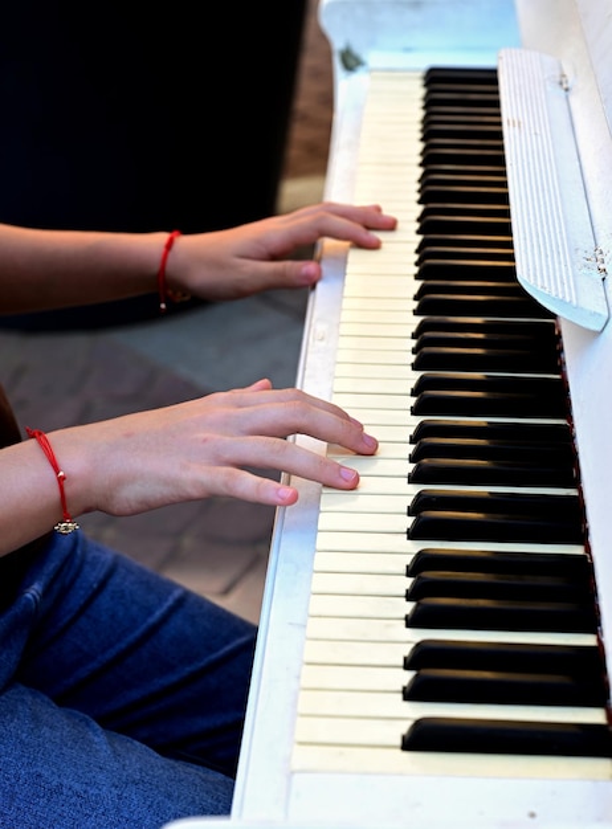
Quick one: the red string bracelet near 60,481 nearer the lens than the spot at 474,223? yep
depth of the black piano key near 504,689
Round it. 74 centimetres
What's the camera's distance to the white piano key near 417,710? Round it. 74 centimetres
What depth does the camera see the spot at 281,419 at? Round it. 85 centimetres
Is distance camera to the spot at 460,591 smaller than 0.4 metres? nope
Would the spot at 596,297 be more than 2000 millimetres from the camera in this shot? nope
